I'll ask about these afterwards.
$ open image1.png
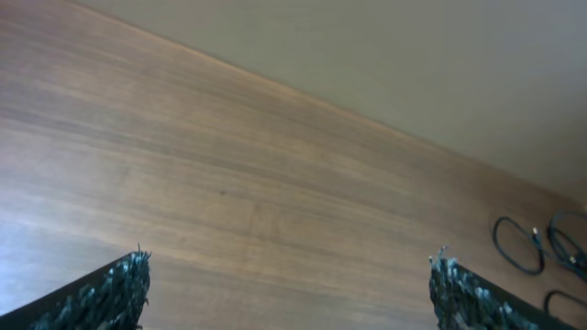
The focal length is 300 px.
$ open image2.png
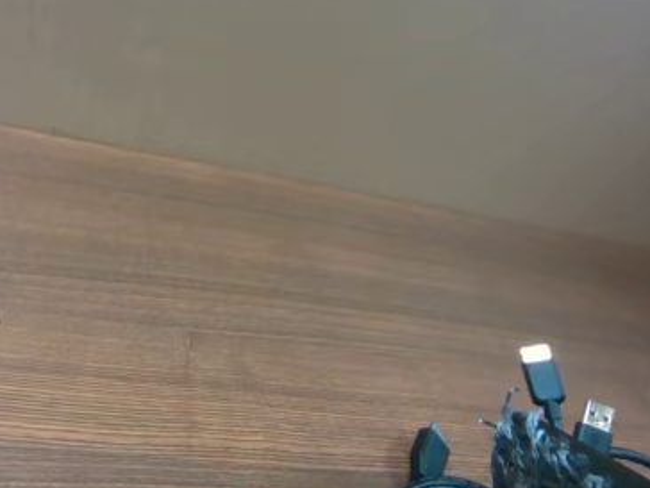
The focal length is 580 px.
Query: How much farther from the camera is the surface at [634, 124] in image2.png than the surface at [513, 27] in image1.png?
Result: 26.5 centimetres
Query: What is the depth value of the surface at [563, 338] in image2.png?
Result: 55.9 centimetres
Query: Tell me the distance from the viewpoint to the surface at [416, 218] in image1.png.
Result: 52.5 centimetres
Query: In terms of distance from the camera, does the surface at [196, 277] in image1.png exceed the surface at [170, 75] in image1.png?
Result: no
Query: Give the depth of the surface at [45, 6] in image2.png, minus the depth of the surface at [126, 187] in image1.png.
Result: 14.6 centimetres
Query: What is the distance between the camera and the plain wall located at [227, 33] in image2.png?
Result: 55.8 centimetres
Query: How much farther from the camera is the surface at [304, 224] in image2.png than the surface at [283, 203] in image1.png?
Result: 14.7 centimetres
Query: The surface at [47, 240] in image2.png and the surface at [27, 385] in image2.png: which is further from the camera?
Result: the surface at [47, 240] in image2.png
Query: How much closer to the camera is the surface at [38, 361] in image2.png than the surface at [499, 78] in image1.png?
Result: 24.6 centimetres
